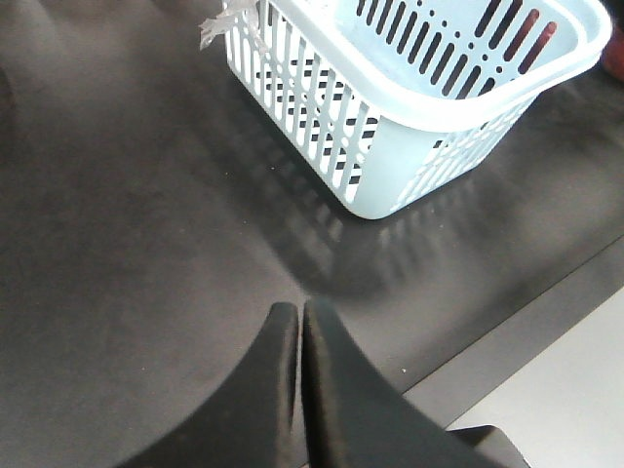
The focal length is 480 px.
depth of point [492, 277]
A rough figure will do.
Depth: 377 mm.
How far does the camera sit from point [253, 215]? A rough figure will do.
Somewhere near 382 mm.
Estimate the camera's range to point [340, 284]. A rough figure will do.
Somewhere near 359 mm.
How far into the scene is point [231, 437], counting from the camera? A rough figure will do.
64 mm from the camera.
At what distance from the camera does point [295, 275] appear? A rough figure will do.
The depth is 358 mm.
